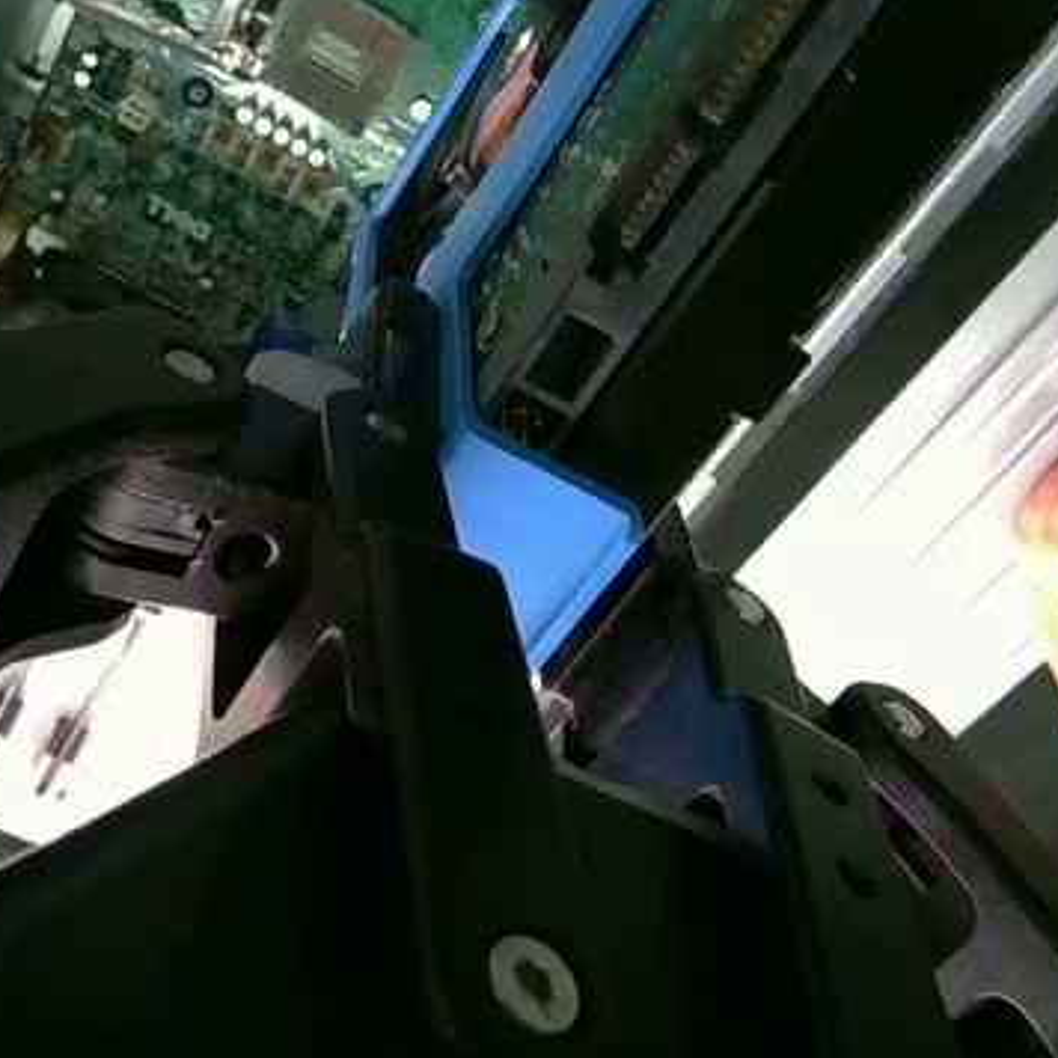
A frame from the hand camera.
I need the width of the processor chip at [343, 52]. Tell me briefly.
Roughly 4.2 cm.
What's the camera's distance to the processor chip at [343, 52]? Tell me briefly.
About 41.3 cm from the camera.
